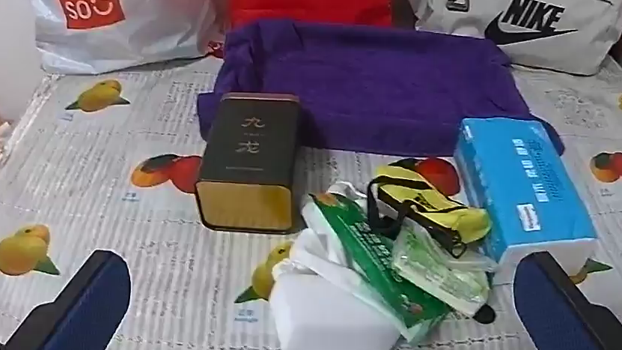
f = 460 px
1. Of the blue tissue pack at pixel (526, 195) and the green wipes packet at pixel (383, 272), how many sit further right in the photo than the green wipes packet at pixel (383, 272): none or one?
One
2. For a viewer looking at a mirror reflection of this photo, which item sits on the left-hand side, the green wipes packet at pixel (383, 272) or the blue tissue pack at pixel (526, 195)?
The blue tissue pack
